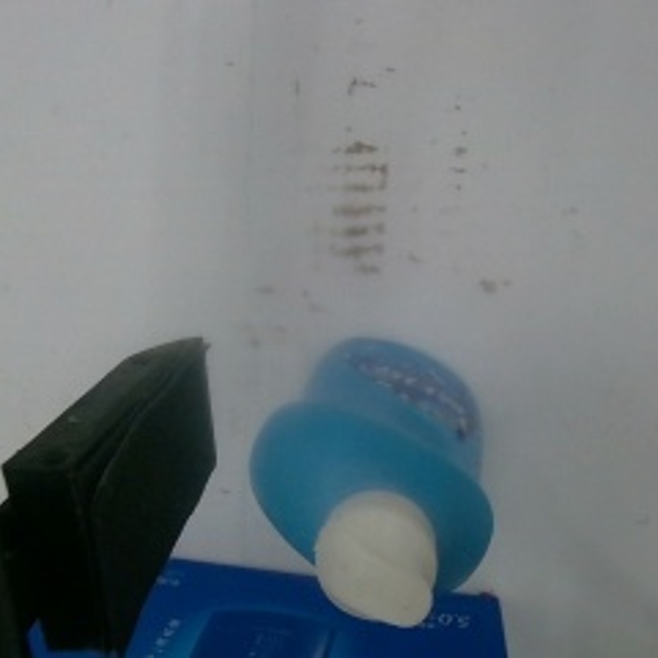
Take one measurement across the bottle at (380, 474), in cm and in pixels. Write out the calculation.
Actual size: about 7.7 cm
Edges: (303, 398), (472, 566)
Size in the image = sqrt((472 - 303)^2 + (566 - 398)^2) = 238 px
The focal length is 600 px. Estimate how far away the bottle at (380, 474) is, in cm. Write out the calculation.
Depth = focal length * actual size / size in the image = 600 * 7.7 / 238 = 19.4 cm
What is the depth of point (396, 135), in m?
0.326
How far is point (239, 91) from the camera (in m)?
0.330
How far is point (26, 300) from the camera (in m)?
0.358
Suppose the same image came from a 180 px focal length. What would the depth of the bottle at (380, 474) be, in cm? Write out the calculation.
Depth = focal length * actual size / size in the image = 180 * 7.7 / 238 = 5.8 cm
